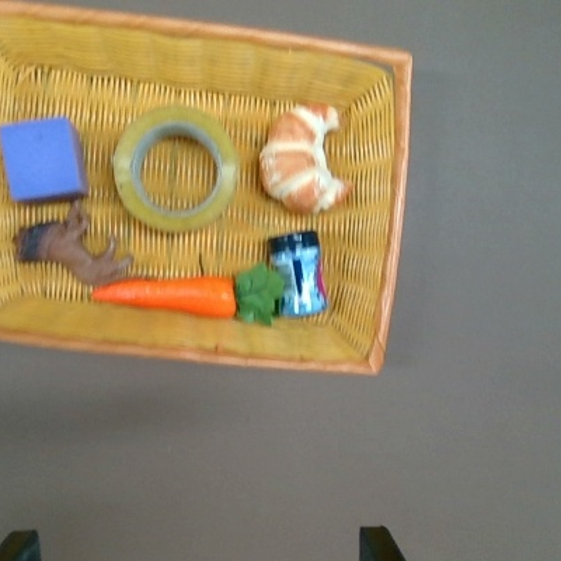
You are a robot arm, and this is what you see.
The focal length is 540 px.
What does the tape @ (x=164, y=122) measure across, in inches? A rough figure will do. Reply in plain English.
Width-wise, the tape @ (x=164, y=122) comes in at 4 inches.
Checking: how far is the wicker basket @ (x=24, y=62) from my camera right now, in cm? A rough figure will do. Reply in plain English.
The wicker basket @ (x=24, y=62) has a depth from the camera of 49 centimetres.
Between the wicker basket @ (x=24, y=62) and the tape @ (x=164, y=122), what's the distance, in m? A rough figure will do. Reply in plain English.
Between the wicker basket @ (x=24, y=62) and the tape @ (x=164, y=122), the distance is 0.15 metres.
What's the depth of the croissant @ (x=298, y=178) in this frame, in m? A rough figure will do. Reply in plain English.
In this image, the depth of the croissant @ (x=298, y=178) is roughly 0.50 metres.
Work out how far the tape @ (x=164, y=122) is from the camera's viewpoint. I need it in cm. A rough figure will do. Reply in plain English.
In camera coordinates, the tape @ (x=164, y=122) has a depth of 48 centimetres.
